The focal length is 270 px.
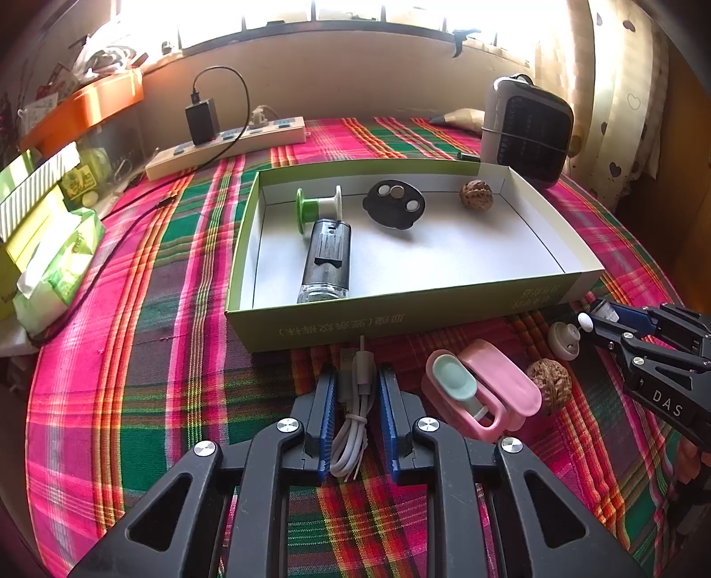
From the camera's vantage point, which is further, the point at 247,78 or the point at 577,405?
the point at 247,78

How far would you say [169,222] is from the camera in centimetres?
21.7

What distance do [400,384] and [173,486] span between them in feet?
0.35

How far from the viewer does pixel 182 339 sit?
140 millimetres

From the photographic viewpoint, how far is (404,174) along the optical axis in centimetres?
21.8

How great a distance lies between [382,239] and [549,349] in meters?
0.14

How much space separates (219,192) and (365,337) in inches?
8.98

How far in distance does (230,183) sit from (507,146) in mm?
314

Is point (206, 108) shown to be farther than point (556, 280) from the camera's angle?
Yes

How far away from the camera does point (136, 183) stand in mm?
308

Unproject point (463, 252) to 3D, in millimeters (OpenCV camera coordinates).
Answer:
(79, -36, 186)

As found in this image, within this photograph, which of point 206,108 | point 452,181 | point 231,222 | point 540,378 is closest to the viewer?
point 540,378

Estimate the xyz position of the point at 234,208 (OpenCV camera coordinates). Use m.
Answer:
(-0.110, -0.086, 0.223)

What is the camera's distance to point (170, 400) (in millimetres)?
116

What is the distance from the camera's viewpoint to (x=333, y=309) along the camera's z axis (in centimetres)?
11.6

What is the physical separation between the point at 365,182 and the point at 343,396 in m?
0.18

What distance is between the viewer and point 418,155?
12.14 inches

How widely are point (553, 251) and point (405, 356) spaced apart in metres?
0.17

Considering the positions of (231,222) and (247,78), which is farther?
(247,78)

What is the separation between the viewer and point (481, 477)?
6.3 cm

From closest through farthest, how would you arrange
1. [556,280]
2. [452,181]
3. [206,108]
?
[556,280], [452,181], [206,108]

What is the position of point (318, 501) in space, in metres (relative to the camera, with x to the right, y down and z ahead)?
(-0.015, 0.084, 0.093)

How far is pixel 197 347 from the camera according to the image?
0.14 metres
